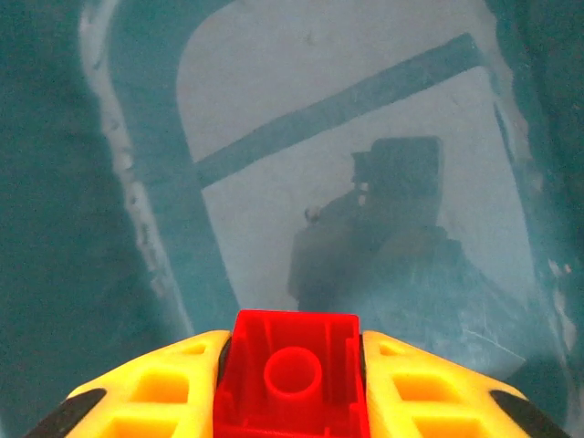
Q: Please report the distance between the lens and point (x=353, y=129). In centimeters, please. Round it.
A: 12
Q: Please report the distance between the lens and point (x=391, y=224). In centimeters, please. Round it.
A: 12
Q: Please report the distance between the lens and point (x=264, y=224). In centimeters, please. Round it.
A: 13
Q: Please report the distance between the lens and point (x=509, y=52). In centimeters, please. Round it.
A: 10
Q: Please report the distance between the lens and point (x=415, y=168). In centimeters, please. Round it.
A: 11
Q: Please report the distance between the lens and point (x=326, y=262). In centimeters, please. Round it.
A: 12
